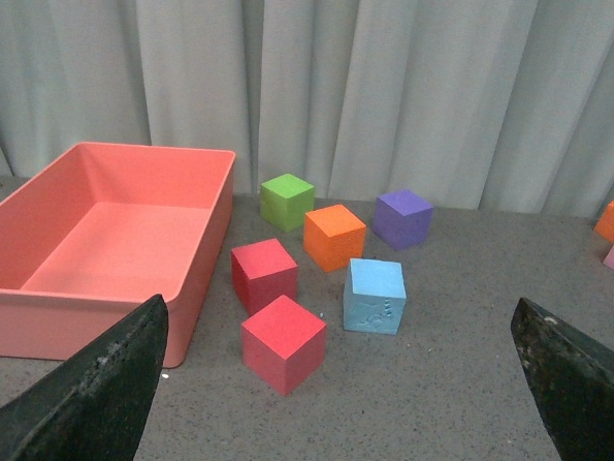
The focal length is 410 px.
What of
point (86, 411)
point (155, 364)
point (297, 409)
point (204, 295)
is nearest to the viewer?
point (86, 411)

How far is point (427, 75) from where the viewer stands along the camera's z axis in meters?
0.621

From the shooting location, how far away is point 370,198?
2.388ft

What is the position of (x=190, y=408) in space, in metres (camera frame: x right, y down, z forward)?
(-0.107, 0.164, 0.373)

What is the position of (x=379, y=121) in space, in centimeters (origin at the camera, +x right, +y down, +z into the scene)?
(11.2, -17.0, 64.6)

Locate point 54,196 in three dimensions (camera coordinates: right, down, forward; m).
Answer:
(-0.345, -0.046, 0.552)

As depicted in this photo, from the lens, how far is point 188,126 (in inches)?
26.26

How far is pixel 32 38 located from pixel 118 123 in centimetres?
16.9

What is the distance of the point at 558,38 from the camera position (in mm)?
587

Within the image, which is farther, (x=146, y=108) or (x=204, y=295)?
(x=146, y=108)

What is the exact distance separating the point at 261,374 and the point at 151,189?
1.264 feet

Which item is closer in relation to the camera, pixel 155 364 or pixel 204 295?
pixel 155 364

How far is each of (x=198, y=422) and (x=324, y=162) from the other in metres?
0.471

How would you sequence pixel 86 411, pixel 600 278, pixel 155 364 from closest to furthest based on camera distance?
pixel 86 411, pixel 155 364, pixel 600 278

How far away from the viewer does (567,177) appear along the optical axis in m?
0.709

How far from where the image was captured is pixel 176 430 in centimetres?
35.5

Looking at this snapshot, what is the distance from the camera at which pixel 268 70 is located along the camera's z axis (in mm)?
604

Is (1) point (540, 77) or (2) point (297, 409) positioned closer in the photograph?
(2) point (297, 409)

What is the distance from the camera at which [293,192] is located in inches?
24.38

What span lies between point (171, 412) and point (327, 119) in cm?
48.7

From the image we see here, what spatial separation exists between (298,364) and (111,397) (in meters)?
0.328

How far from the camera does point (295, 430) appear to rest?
0.363m

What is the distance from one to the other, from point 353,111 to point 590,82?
0.340m
